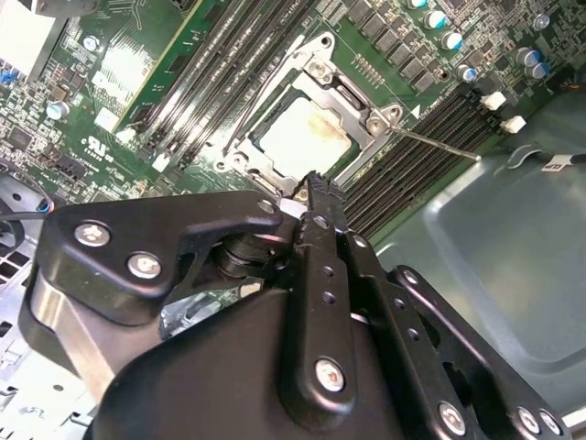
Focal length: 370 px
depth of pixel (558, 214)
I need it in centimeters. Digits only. 17.0
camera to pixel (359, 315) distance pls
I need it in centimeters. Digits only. 9.4
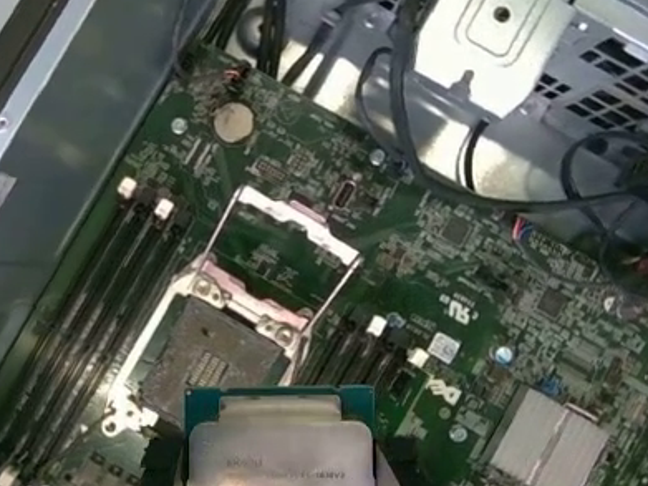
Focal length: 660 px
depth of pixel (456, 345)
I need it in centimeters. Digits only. 33.5
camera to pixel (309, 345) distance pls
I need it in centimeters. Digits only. 32.7
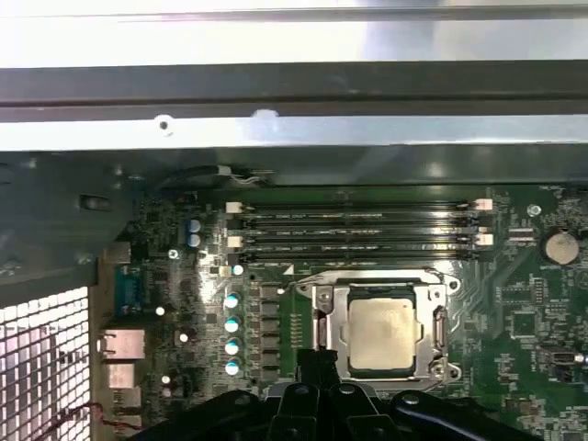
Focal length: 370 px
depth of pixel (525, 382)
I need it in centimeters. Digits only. 22.8
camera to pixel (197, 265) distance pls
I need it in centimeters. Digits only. 23.1
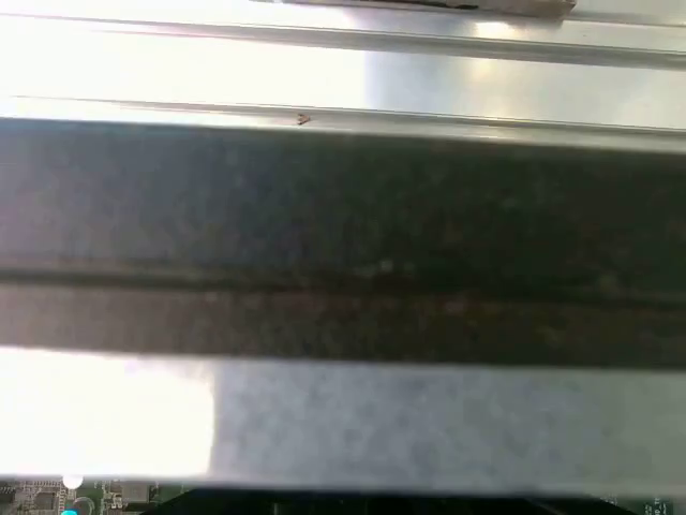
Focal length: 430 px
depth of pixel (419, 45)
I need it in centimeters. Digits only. 21.0
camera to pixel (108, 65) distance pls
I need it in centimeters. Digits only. 20.4
